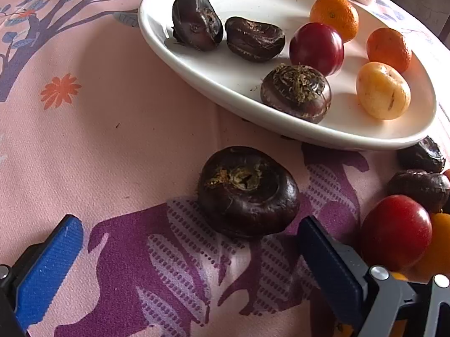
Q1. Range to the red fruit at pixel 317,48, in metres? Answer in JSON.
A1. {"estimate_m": 0.145}

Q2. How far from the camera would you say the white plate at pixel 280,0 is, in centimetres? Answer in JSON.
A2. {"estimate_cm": 24.9}

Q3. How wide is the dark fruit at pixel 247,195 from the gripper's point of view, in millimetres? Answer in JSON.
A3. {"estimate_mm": 44}

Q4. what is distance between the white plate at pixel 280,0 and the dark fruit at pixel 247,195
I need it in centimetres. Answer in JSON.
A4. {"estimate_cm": 25.1}

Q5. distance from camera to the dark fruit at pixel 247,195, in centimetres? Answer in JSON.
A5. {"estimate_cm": 10.2}

